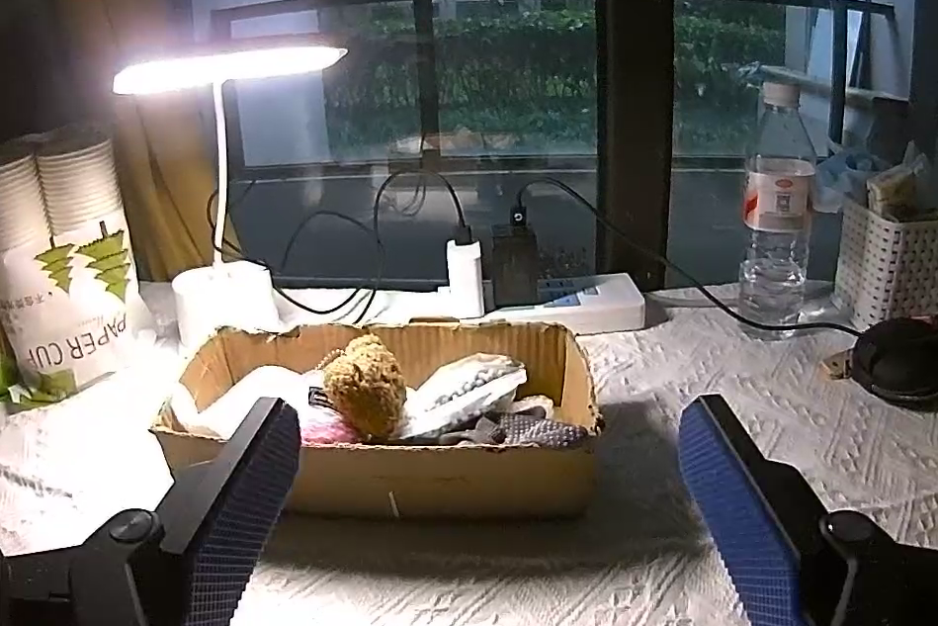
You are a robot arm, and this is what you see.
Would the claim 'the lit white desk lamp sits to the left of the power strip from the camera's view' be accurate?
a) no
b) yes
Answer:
b)
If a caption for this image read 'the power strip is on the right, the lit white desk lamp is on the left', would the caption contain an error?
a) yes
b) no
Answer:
b)
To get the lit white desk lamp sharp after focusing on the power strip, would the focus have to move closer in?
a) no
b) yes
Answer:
b)
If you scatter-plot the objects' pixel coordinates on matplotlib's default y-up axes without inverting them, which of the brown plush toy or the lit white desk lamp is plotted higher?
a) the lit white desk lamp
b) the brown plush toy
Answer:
b)
